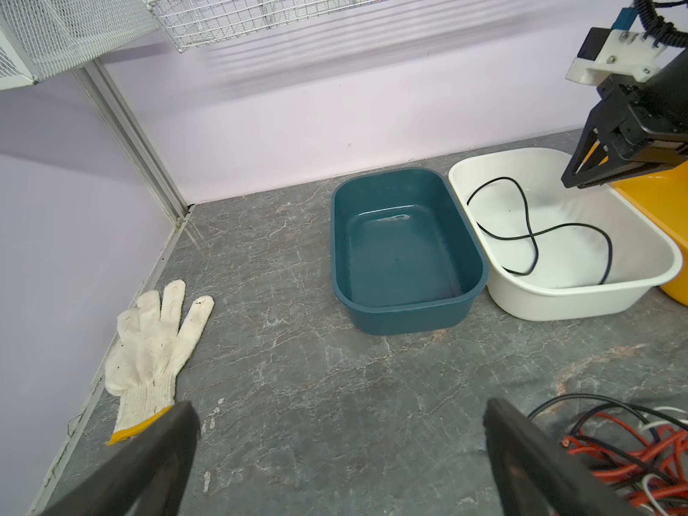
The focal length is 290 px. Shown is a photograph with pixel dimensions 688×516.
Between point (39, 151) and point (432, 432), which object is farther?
point (39, 151)

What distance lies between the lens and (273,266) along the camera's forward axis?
44.8 centimetres

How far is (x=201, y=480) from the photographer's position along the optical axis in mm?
271

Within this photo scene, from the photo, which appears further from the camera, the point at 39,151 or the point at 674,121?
the point at 39,151

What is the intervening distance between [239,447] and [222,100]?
0.523 meters

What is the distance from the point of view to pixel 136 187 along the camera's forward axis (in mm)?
541

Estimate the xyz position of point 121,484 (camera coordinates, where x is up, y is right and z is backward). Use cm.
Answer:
(-4.7, -4.9, -6.3)

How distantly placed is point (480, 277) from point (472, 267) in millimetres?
30

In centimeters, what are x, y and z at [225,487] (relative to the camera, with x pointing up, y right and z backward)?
(-19.6, -10.9, -26.4)

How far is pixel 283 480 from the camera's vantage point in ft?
0.859

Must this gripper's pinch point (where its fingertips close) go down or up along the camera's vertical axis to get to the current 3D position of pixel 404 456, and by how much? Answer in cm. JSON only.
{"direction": "down", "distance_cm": 11.4}

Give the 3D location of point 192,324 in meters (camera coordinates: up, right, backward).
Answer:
(-0.084, -0.207, -0.390)

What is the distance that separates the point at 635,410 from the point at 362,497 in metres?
0.239

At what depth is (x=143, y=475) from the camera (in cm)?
7.0

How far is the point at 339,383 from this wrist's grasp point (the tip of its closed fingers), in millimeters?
230

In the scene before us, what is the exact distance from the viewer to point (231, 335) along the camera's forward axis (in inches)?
14.77

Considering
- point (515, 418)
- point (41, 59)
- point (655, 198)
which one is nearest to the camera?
point (515, 418)

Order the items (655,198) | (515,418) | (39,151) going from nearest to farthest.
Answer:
1. (515,418)
2. (39,151)
3. (655,198)

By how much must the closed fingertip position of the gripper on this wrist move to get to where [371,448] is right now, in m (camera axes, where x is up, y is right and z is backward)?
(-0.113, 0.029, -0.173)

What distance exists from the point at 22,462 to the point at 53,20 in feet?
1.347

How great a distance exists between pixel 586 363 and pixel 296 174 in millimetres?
546

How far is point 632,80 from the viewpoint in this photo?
26.4 centimetres

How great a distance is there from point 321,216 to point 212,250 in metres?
0.199

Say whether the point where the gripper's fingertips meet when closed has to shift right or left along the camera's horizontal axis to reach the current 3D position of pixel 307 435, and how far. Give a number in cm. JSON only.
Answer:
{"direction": "left", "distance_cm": 3.2}

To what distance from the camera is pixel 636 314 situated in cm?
31.3

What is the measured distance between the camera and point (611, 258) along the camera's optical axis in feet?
1.117

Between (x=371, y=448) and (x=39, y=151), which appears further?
(x=39, y=151)
